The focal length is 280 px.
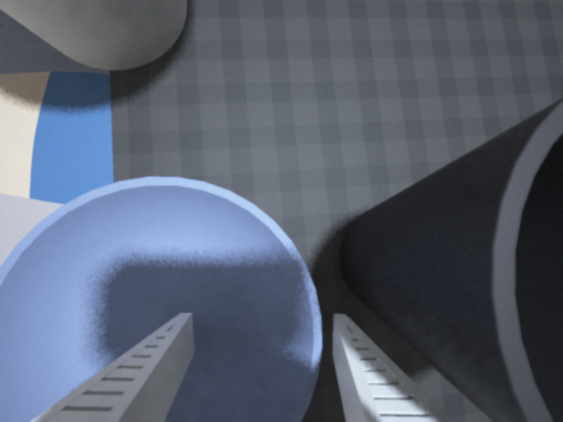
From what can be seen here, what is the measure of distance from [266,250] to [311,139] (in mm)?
56

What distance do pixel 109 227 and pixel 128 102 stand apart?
56mm

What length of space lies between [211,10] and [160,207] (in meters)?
0.096

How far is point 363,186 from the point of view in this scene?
131 mm

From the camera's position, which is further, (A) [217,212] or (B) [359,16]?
(B) [359,16]

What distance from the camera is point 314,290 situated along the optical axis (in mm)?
102

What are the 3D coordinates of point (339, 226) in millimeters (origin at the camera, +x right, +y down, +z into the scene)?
(26, 7, 128)

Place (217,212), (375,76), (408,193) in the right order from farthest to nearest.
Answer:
(375,76)
(217,212)
(408,193)

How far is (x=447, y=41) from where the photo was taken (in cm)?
14.5

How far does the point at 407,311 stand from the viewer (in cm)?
6.1

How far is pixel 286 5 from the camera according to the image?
0.137 m

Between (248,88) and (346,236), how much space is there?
8.0cm

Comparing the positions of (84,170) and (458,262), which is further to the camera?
(84,170)

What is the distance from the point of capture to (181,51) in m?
0.128

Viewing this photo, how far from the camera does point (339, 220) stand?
0.128 metres

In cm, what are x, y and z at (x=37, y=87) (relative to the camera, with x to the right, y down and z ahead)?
(-10.3, -5.2, 12.0)

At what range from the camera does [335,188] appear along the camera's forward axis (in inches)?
5.10
